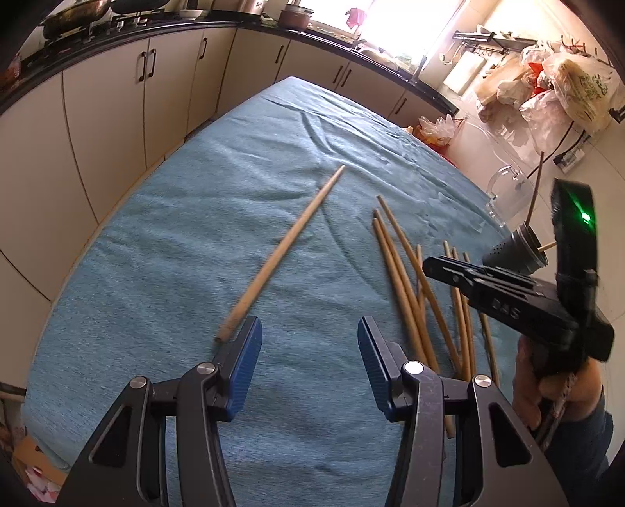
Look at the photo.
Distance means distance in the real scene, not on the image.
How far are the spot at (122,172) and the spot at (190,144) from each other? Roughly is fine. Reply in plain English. I get 915 mm.
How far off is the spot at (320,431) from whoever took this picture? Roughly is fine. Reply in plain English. 118 mm or so.
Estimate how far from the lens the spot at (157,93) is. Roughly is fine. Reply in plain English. It's roughly 684 mm from the lens.
